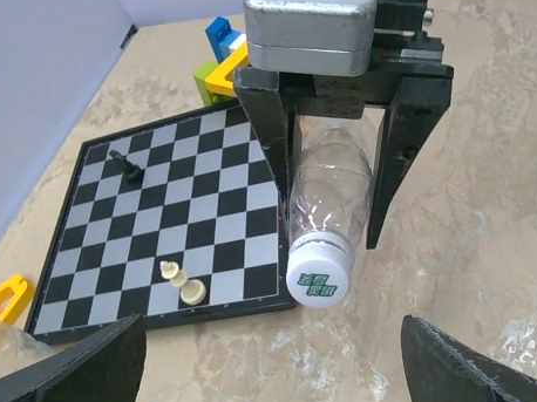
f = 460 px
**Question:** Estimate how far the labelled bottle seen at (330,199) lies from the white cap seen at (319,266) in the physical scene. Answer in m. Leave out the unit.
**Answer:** 0.045

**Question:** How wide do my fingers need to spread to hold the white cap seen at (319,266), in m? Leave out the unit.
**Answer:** 0.028

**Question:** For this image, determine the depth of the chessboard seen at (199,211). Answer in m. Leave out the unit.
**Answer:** 0.518

